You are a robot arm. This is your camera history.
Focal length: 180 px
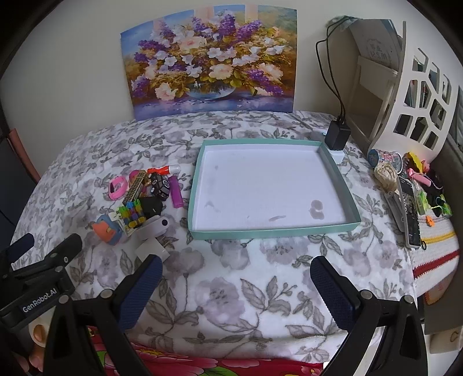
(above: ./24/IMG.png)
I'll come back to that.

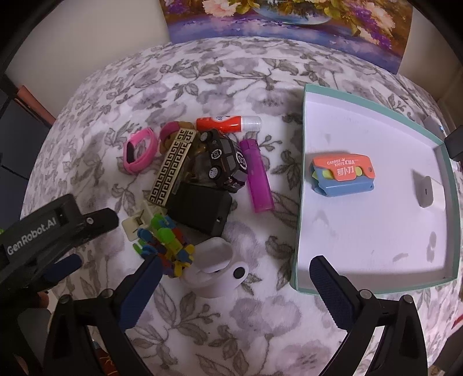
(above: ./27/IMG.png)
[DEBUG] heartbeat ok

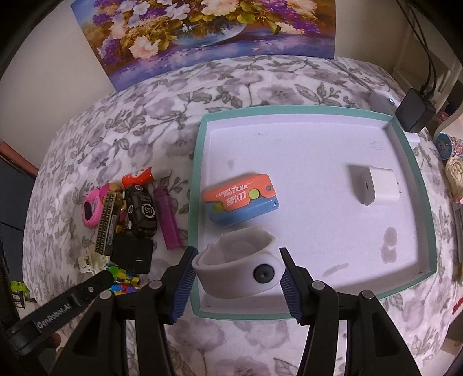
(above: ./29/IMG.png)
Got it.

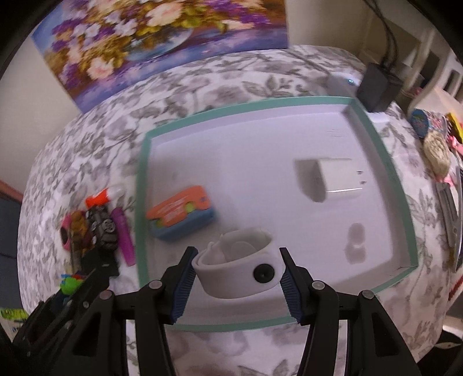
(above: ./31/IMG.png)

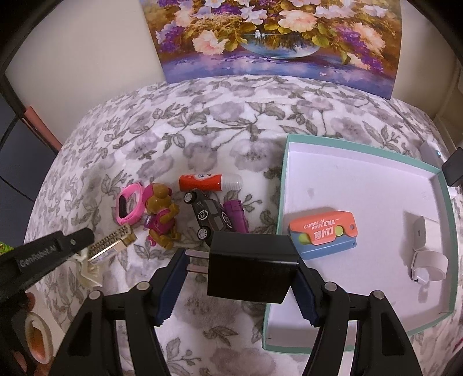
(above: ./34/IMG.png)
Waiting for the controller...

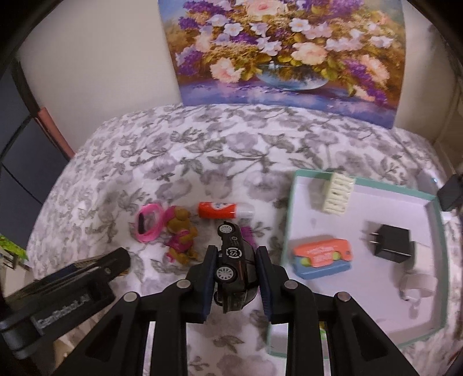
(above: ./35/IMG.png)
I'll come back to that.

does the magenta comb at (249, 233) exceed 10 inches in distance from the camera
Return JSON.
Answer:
{"answer": false}
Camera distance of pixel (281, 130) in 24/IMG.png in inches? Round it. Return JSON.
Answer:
{"answer_in": 18}
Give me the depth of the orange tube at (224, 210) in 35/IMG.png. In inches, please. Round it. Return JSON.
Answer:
{"answer_in": 9}
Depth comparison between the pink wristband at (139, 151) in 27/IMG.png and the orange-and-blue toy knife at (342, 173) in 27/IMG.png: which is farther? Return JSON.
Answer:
{"answer": "pink wristband"}
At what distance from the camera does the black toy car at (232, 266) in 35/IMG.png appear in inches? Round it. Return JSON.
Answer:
{"answer_in": 4}
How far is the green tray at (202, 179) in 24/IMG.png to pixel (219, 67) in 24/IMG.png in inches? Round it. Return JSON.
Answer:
{"answer_in": 16}
